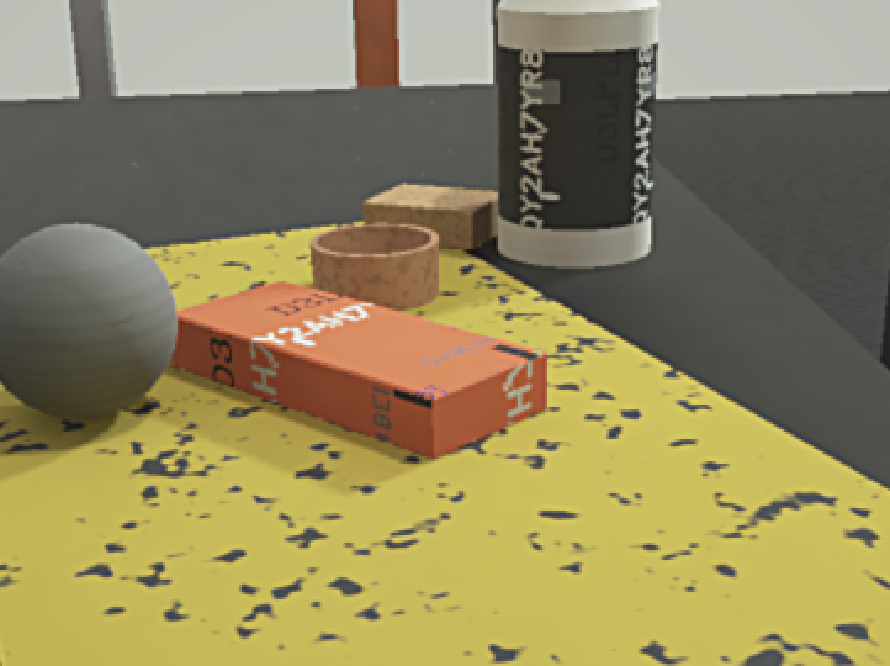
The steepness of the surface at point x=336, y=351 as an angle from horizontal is 1°.
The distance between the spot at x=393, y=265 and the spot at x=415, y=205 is 3.7 inches.
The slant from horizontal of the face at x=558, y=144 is 90°.
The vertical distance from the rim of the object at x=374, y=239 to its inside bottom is 0.8 inches.
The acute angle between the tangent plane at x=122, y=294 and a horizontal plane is 62°.
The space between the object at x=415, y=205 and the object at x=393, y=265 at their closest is 1.8 inches.
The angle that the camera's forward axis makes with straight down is 72°.
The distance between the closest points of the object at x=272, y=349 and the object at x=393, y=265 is 1.1 inches.
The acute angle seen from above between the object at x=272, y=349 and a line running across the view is 43°.
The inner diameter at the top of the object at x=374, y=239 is 1.7 inches.
